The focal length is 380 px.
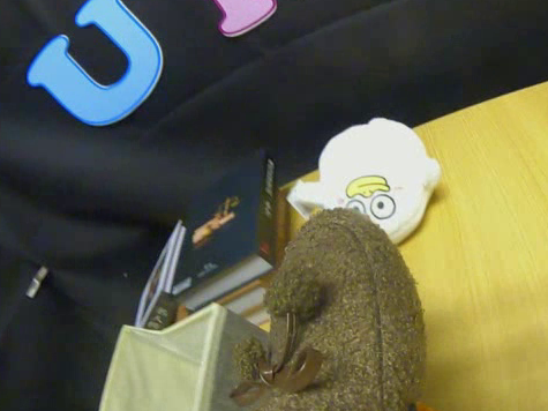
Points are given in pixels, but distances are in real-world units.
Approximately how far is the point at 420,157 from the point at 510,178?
0.12m

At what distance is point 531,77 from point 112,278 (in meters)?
1.28

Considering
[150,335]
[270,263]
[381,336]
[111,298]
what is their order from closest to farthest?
[381,336] → [150,335] → [270,263] → [111,298]

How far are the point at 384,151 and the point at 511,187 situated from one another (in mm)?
170

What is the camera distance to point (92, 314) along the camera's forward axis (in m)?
1.06

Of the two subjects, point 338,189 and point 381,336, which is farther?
point 338,189

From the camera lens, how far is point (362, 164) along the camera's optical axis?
0.45 meters

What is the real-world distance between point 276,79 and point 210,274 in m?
0.46

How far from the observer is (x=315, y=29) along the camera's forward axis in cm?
63.8

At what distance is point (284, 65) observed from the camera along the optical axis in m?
0.69

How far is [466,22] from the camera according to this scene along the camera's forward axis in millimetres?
579

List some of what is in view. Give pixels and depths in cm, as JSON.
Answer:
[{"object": "fuzzy brown slipper", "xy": [336, 334], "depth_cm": 13.5}]

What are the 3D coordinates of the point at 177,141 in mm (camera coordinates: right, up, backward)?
(-224, 165, -828)

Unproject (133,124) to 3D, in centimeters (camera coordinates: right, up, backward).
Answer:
(-33.0, 21.3, -80.5)

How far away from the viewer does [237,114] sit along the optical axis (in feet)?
2.54

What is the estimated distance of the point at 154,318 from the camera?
57.7 cm

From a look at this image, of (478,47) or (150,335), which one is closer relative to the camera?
(150,335)

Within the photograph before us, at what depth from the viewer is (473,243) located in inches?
15.34
